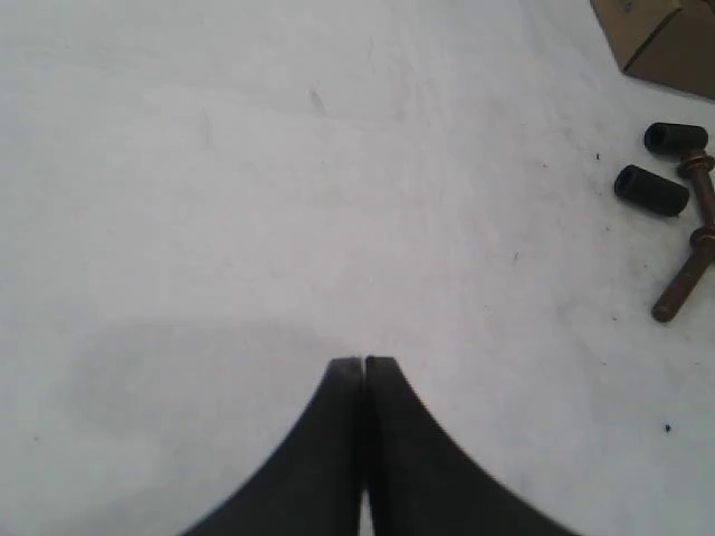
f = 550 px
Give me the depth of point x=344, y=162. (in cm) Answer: Approx. 25.8 cm.
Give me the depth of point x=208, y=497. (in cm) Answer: Approx. 16.7 cm.
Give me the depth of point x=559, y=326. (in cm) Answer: Approx. 24.6 cm.
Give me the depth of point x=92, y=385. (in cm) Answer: Approx. 17.3 cm.
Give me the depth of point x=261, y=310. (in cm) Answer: Approx. 20.4 cm.
